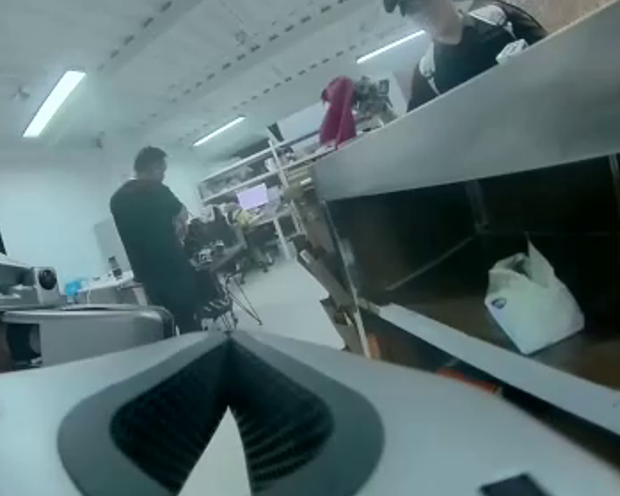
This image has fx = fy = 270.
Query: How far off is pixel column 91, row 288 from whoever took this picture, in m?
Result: 2.359
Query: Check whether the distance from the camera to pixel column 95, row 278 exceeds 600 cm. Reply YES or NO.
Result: NO.
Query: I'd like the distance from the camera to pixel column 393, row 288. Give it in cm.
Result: 61.0
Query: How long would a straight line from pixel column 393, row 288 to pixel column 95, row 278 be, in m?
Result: 3.568
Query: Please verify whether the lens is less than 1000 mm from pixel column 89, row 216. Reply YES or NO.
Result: NO.
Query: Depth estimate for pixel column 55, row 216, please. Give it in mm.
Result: 2422
